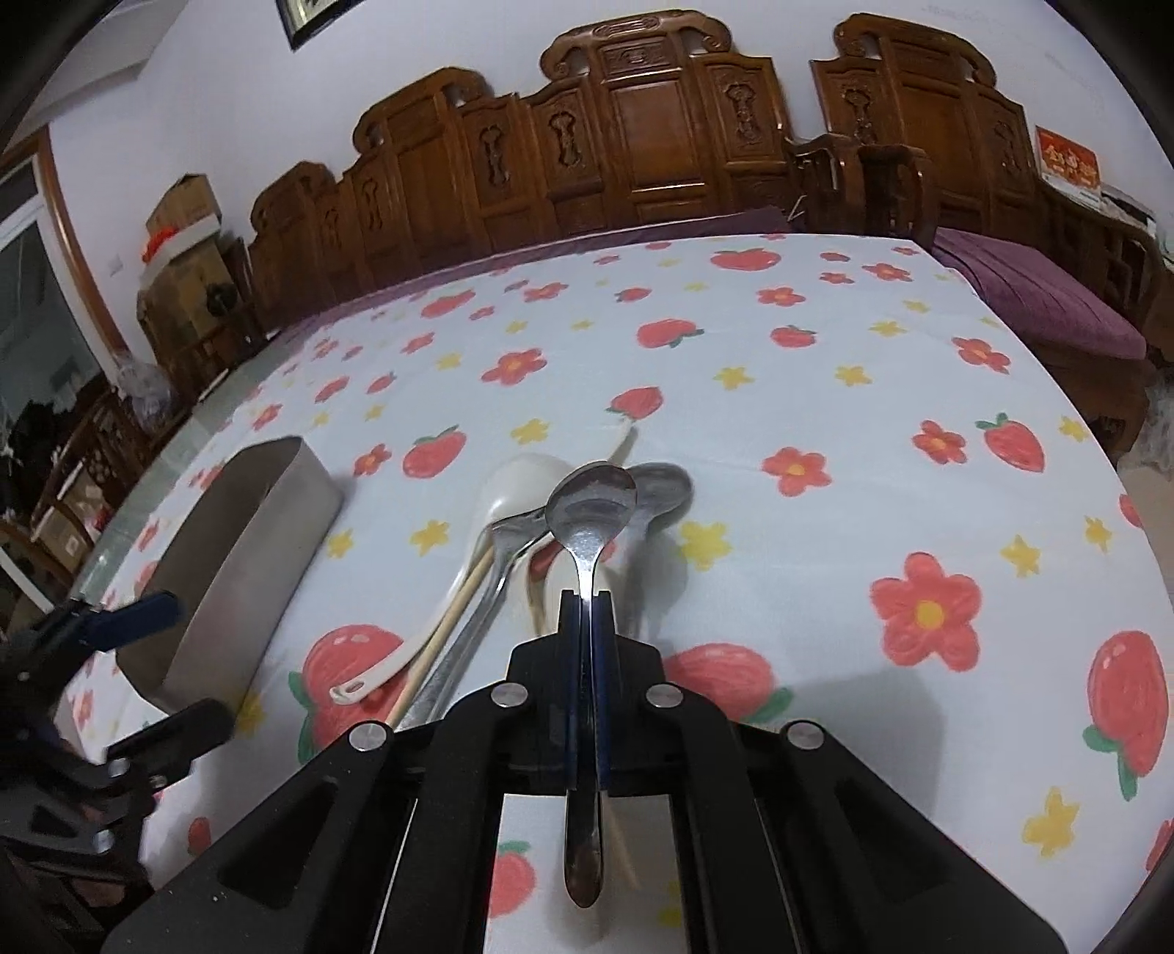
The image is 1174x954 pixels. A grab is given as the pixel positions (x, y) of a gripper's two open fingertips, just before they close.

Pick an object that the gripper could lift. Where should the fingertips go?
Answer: [[363, 658], [384, 715]]

